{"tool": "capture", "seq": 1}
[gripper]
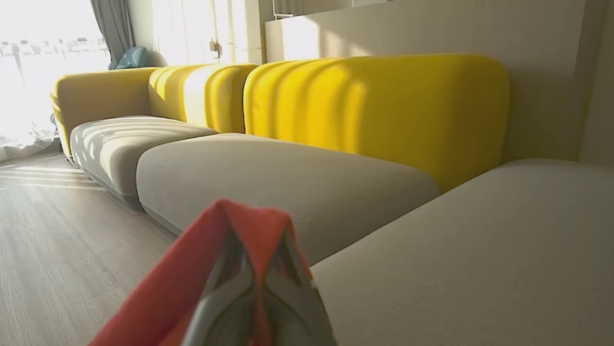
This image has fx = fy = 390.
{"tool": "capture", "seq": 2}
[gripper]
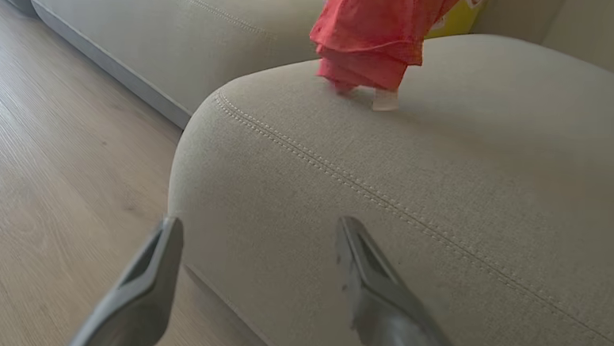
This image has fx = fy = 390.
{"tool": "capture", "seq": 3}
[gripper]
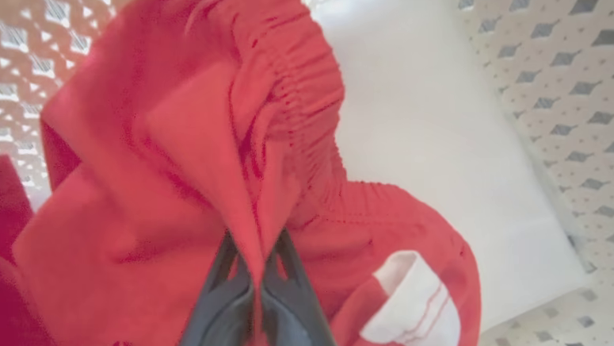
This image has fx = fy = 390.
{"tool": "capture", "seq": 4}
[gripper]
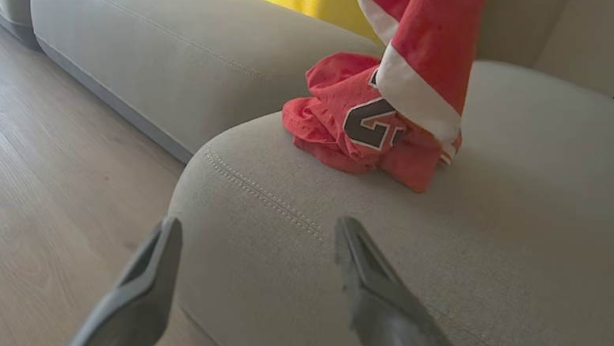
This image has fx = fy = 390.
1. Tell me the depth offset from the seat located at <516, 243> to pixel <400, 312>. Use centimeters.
-30 centimeters
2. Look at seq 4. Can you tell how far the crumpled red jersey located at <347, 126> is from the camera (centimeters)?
40 centimeters
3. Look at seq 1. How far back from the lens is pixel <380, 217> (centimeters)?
105 centimeters
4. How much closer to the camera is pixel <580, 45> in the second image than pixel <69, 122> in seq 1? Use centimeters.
124 centimeters
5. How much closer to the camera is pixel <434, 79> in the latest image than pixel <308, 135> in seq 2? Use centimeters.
6 centimeters
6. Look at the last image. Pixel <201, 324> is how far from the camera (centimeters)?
51 centimeters
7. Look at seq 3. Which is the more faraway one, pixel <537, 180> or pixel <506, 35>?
pixel <537, 180>
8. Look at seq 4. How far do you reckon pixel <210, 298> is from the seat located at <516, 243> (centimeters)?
34 centimeters
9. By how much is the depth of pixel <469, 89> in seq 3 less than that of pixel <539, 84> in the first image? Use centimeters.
118 centimeters
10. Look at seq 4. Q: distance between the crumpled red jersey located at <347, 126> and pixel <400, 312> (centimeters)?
33 centimeters
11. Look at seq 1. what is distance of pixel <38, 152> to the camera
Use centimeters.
332 centimeters
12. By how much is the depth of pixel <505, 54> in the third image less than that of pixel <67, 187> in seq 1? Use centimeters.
219 centimeters
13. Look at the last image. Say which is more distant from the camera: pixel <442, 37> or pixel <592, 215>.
pixel <592, 215>
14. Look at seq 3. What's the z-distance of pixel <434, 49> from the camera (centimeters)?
17 centimeters
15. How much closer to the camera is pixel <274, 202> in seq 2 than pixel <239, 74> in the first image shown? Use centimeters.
168 centimeters
